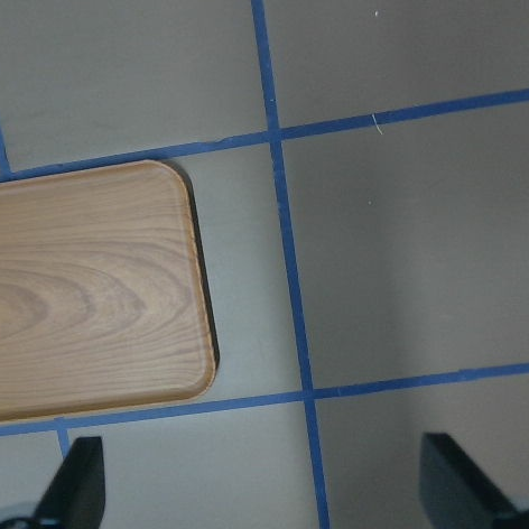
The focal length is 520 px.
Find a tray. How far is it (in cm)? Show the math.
Location: (39, 296)
Edges: (19, 180), (55, 414)
Span in the image = √((55 − 19)² + (414 − 180)²) = 237 px
True span ≈ 22.5 cm
Depth = focal length × true span / span in the image = 520 × 22.5 / 237 = 49.4 cm
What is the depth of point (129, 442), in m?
0.51
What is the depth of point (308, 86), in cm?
43.9
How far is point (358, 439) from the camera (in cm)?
49.4
